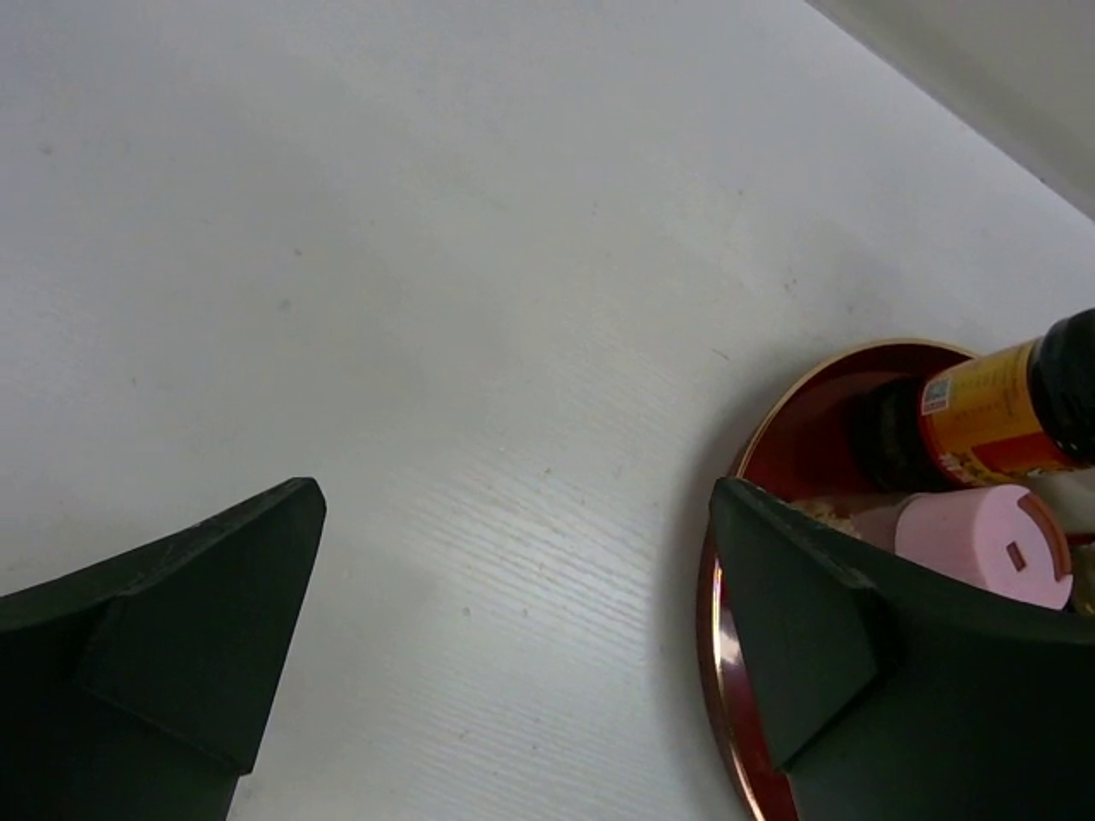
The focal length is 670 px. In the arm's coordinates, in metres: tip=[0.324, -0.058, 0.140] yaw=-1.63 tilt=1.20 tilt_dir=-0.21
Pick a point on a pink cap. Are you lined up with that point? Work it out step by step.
Pink cap: at (1000, 541)
Going straight down, the gripper lands at: (403, 550)
Error right in the picture ~ 0.178 m
Error up in the picture ~ -0.002 m
Picture right, in the arm's axes = (cos(yaw), sin(yaw)) = (cos(-1.63), sin(-1.63)) = (-0.059, -0.998)
Picture up, in the arm's axes = (-sin(yaw), cos(yaw)) = (0.998, -0.059)
Move = error right * picture right + error up * picture up = 0.178 * (-0.059, -0.998) + (-0.002) * (0.998, -0.059) = (-0.012, -0.178) m
Target = tip + move = (0.324, -0.058) + (-0.012, -0.178) = (0.312, -0.236) m
Length of the move = sqrt((-0.012)**2 + (-0.178)**2) = 0.178 m
Lined up (within 0.02 m)? 0.178 >= 0.02, so no
